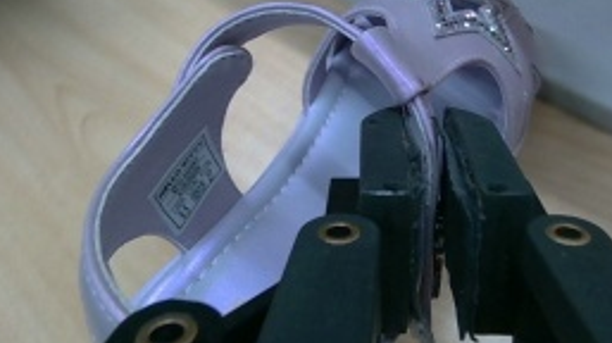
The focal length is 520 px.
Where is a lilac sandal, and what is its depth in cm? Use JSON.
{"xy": [425, 51], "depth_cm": 12.5}
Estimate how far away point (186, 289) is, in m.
0.134
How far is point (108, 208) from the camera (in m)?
0.109
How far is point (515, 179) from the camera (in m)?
0.079
